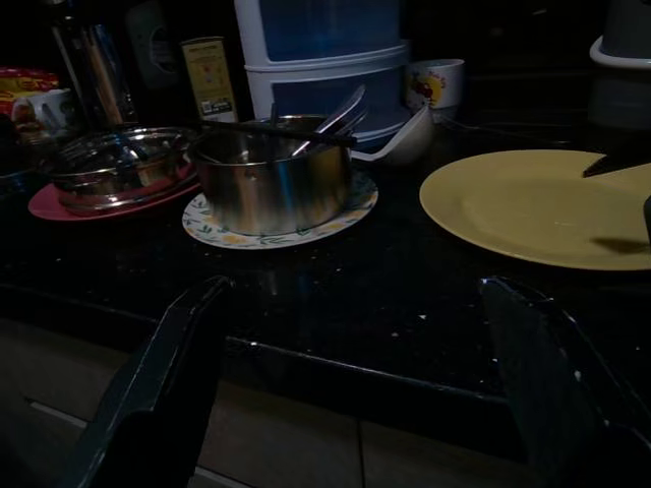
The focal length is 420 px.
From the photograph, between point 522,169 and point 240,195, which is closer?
point 240,195

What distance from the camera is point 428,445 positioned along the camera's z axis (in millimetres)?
263

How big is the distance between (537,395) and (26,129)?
925 millimetres

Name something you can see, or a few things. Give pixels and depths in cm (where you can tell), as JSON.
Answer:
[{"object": "patterned plate", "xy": [271, 241], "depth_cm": 34.3}, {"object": "steel pot", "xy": [271, 183]}]

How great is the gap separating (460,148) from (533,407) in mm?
463

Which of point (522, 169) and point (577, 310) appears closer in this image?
point (577, 310)

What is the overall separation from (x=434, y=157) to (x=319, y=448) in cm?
33.6

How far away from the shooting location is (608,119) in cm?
49.9

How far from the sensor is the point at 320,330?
0.252 meters

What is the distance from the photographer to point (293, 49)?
1.702ft

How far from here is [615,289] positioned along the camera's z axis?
0.839 feet

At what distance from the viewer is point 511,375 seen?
0.089 m

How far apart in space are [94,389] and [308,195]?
1.032ft

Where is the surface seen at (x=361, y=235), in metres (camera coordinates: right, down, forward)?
(0.027, -0.004, 0.348)

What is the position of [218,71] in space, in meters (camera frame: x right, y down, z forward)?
(-0.181, -0.275, 0.676)

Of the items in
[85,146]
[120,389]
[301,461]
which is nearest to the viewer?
[120,389]

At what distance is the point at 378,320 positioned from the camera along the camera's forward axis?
0.831 feet

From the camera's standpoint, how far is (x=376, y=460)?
294 millimetres
